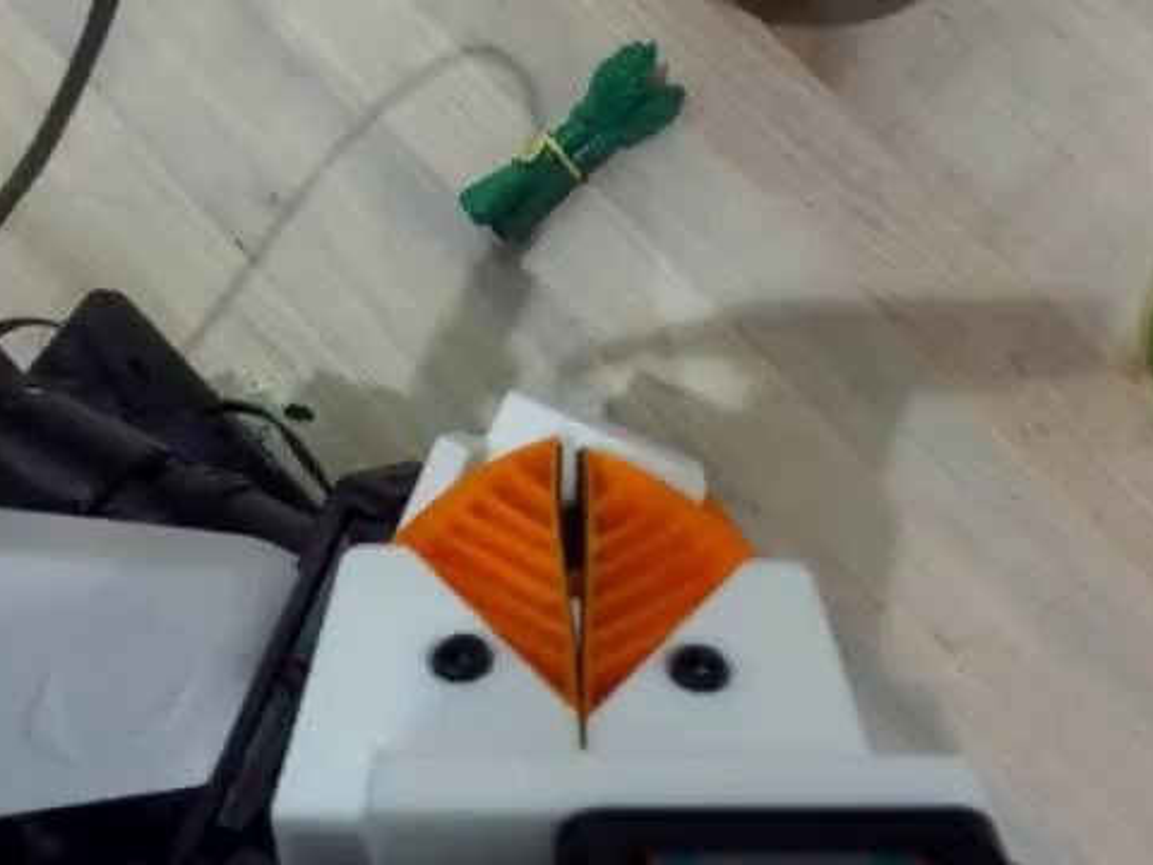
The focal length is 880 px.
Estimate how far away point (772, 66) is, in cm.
35.2
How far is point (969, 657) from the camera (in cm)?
35.9
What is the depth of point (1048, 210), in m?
0.34
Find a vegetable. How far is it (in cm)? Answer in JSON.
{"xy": [568, 145], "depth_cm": 35.4}
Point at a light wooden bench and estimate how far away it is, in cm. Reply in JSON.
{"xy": [1031, 604], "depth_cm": 35.2}
